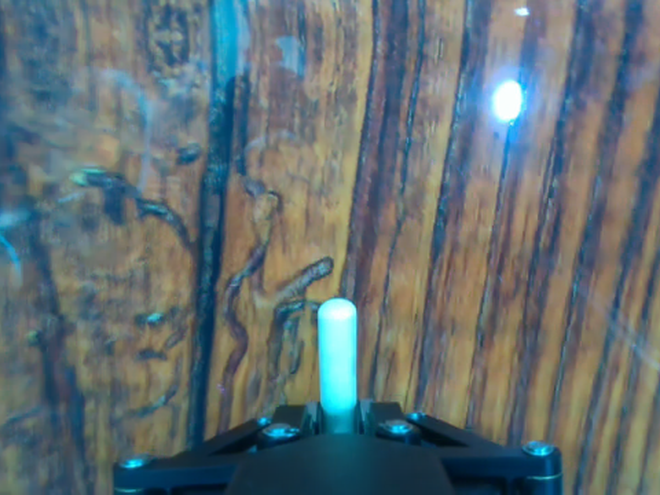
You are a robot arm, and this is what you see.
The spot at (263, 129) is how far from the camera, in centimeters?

About 24.0 centimeters

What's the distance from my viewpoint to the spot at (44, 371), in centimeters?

About 26.7 centimeters

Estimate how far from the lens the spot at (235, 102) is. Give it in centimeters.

About 23.5 centimeters

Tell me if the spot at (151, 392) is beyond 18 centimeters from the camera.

Yes

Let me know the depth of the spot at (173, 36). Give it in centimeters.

About 22.5 centimeters

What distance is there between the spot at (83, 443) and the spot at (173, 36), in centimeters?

About 18.0 centimeters

